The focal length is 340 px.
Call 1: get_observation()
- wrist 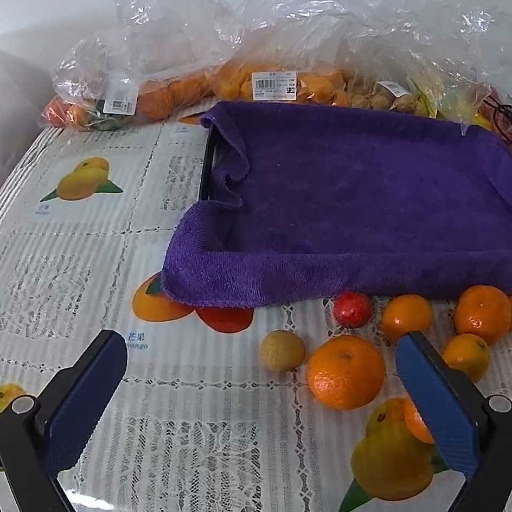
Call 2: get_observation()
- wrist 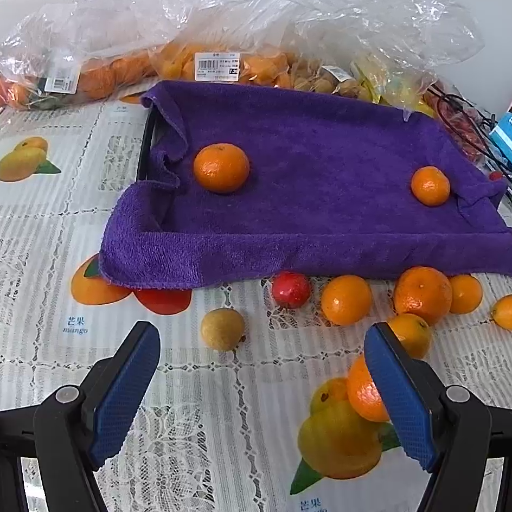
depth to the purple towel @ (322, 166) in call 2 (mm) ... 307
